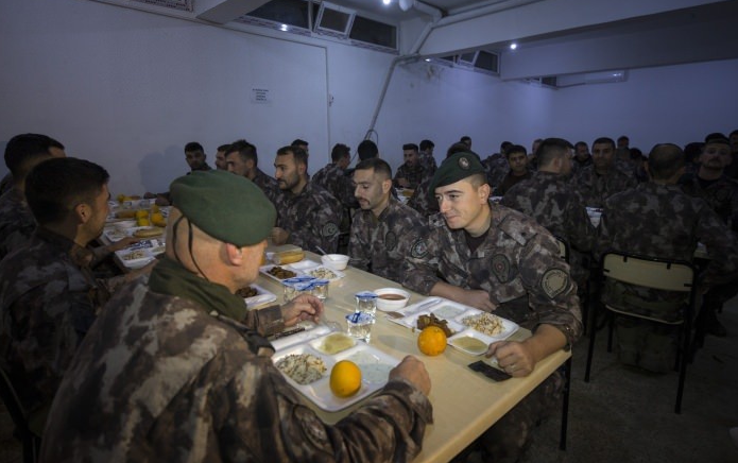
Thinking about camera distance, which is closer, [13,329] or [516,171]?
[13,329]

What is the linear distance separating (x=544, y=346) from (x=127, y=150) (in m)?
6.81

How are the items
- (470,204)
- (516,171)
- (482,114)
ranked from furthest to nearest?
(482,114) → (516,171) → (470,204)

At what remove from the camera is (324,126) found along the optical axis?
849 cm

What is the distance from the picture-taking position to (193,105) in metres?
6.81

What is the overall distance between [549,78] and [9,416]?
1714cm

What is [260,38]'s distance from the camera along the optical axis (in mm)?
7308

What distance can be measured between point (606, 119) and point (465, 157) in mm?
15074

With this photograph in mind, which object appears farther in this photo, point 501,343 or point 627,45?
point 627,45

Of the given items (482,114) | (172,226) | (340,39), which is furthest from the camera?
(482,114)

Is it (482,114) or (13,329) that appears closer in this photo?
(13,329)

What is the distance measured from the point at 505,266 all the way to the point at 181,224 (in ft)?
5.66

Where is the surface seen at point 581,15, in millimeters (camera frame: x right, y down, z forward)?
(3459, -3510, 6349)

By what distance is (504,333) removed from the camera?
173cm

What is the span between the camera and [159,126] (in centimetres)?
655

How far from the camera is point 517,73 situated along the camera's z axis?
12.3 meters

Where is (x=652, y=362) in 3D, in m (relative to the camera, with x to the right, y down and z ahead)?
(2.36, 1.09, 3.18)

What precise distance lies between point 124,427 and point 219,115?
7.09 meters

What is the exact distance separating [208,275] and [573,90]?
17170 mm

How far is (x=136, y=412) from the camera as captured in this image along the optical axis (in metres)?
0.82

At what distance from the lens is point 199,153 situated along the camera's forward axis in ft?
20.6

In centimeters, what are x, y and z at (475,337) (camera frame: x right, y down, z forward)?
(47, 47, 171)

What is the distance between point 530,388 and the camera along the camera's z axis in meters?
1.44
